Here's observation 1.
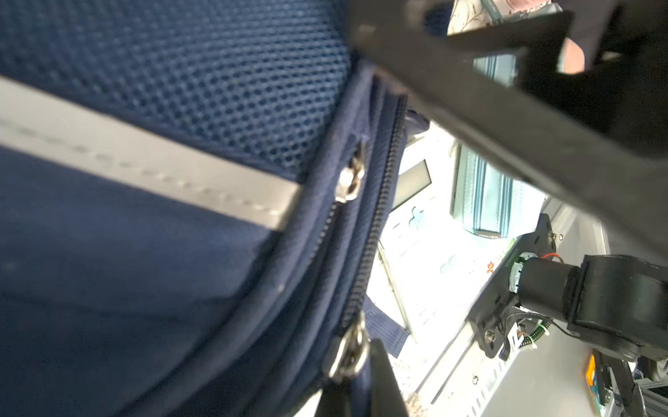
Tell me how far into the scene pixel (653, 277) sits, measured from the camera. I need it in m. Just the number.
0.242
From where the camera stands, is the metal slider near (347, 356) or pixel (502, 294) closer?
metal slider near (347, 356)
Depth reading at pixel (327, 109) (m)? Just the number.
0.063
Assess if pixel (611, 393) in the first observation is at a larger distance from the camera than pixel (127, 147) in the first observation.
Yes.
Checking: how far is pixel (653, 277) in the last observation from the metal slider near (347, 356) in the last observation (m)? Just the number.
0.334
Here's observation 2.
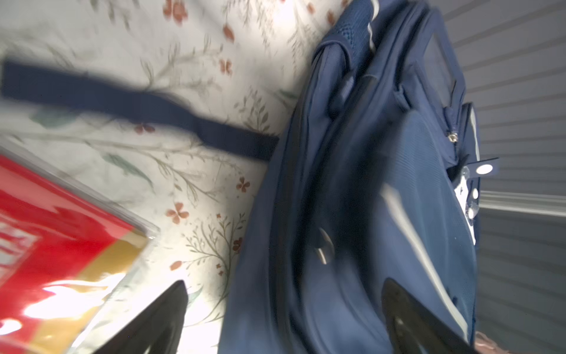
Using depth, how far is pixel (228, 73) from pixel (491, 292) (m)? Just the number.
0.838
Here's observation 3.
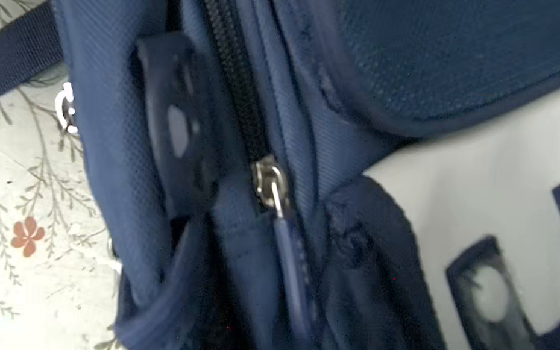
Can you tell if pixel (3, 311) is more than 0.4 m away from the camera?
No.
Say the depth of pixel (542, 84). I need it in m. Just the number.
0.144
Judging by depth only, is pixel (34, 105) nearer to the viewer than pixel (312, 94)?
No.
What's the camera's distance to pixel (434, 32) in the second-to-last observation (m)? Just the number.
0.229
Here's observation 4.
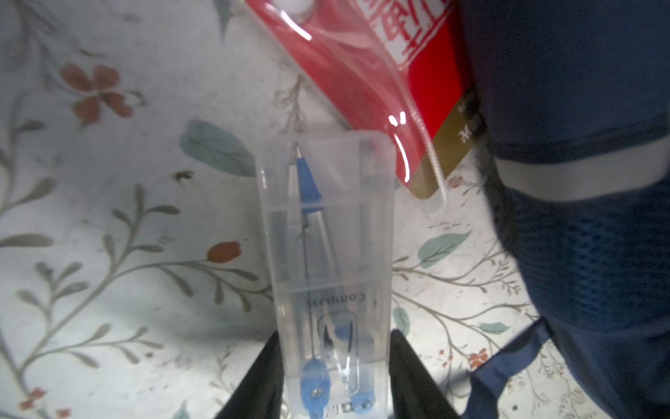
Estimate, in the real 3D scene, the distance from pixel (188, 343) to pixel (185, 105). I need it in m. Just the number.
0.080
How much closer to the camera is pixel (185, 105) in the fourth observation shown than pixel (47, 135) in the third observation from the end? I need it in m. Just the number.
0.038
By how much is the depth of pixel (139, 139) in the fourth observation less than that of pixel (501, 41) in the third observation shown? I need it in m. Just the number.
0.068
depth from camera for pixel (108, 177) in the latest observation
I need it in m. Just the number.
0.069
